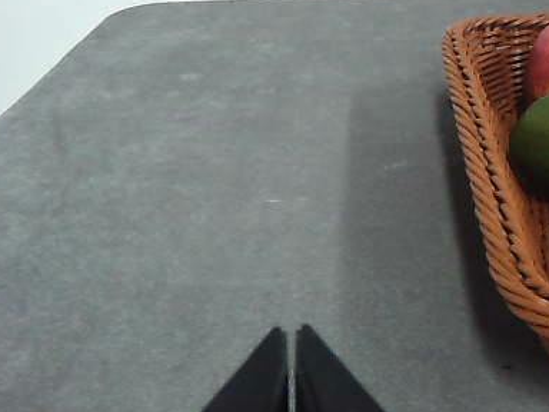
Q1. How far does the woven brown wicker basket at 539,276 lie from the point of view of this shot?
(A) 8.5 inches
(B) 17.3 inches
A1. A

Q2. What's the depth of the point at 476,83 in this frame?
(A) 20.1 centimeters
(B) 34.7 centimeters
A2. B

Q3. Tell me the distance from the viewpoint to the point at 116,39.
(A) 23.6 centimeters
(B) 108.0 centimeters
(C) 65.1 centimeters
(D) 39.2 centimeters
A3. C

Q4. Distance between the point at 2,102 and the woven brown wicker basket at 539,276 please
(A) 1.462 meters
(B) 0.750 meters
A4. B

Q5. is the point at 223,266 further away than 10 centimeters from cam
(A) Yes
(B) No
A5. A

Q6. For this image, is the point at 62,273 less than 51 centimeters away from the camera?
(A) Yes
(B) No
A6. A

